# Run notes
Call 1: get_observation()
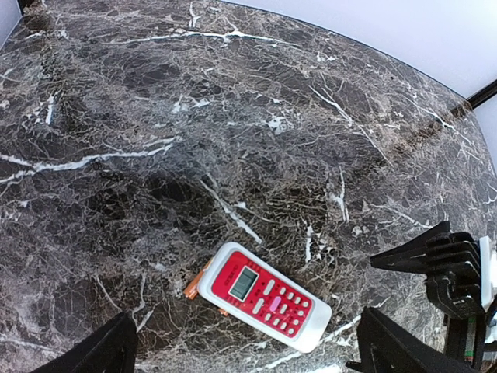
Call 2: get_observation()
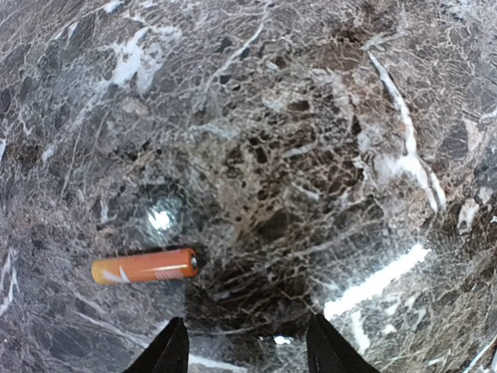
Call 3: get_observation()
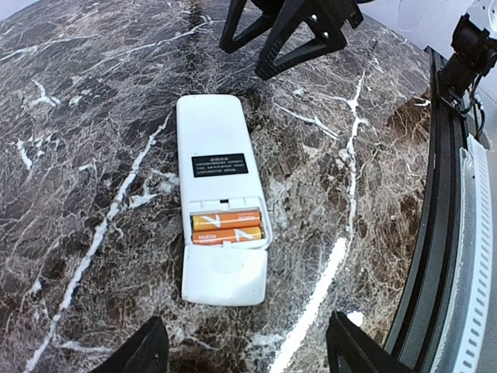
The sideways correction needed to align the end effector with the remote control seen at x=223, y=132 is 0.7 in left.
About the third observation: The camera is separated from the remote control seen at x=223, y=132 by 7.6 in.
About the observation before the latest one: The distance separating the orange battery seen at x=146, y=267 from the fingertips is 1.8 in.
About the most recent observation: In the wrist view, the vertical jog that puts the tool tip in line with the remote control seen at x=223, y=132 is 1.8 in up.
